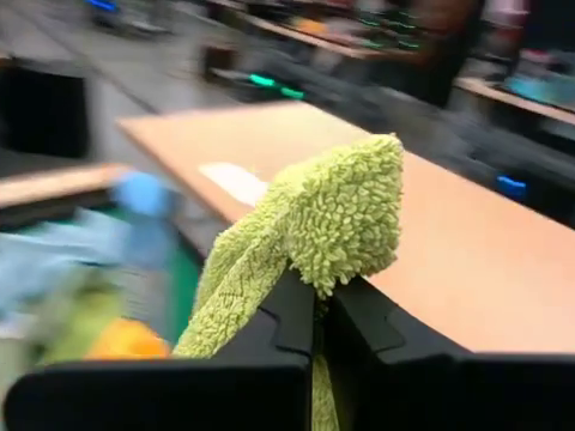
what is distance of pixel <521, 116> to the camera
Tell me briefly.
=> It's roughly 9 feet from the lens.
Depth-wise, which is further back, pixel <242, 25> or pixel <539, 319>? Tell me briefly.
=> I'd go with pixel <242, 25>.
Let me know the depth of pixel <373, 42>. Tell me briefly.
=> Roughly 11 feet from the viewpoint.
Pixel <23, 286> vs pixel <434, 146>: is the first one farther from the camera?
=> no
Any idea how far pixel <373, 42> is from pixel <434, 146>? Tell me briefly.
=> Just about 4 feet.
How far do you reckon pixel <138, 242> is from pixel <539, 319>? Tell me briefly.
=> The distance is about 2 feet.
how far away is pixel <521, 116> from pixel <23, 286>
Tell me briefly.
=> 10 feet or so.
